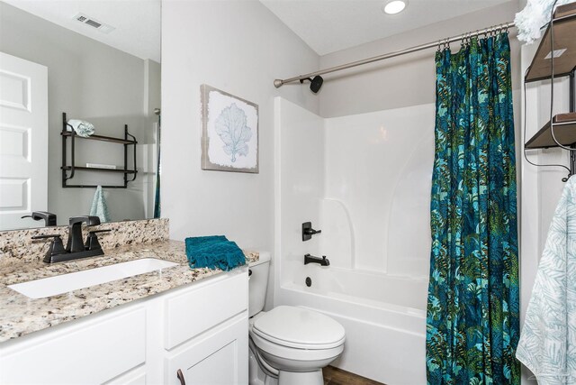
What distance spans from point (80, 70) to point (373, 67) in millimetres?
2305

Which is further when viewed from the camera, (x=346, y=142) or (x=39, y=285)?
(x=346, y=142)

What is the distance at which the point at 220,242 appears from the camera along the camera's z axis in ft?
3.85

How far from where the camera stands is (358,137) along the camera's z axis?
2727 mm

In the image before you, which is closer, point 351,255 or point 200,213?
point 200,213

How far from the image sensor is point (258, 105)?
2092 millimetres

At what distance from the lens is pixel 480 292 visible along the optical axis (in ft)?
5.28

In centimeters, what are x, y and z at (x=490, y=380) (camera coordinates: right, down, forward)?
(110, 101, 158)

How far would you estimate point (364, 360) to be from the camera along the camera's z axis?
185 cm

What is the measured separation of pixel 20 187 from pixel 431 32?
2888mm

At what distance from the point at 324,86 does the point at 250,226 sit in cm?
172

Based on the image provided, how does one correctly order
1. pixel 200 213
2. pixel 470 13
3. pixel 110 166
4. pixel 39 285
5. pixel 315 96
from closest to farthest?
pixel 39 285 → pixel 110 166 → pixel 200 213 → pixel 470 13 → pixel 315 96

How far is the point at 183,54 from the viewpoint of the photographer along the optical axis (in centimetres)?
153

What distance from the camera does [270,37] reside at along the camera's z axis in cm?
222

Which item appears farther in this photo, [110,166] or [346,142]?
[346,142]

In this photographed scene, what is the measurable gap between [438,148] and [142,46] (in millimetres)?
1718

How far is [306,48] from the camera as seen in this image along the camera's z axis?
273 cm

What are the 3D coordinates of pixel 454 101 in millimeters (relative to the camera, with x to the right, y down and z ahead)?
(1025, -558, 1794)

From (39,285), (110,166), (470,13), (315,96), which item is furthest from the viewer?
(315,96)

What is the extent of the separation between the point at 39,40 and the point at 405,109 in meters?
2.39

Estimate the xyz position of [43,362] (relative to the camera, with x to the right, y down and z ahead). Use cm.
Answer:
(-52, 36, 62)

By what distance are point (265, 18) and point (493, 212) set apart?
2.00 metres

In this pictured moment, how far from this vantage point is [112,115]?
126cm
